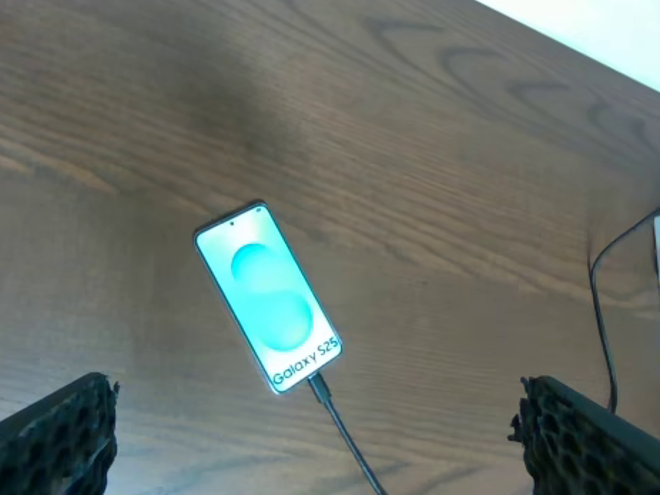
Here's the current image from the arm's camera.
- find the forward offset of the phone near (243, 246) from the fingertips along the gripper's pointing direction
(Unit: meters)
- about 0.270 m
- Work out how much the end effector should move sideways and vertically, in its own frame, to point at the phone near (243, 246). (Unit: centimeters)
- left by 6.1 cm, down by 10.2 cm
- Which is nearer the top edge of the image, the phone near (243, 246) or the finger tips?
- the phone near (243, 246)
